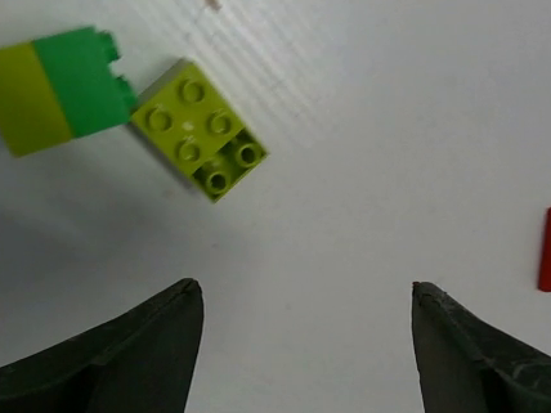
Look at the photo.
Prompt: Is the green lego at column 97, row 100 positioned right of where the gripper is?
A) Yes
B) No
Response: B

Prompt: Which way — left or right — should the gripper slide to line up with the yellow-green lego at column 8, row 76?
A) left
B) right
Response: A

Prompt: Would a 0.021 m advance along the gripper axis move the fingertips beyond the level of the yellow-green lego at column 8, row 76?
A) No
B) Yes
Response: A

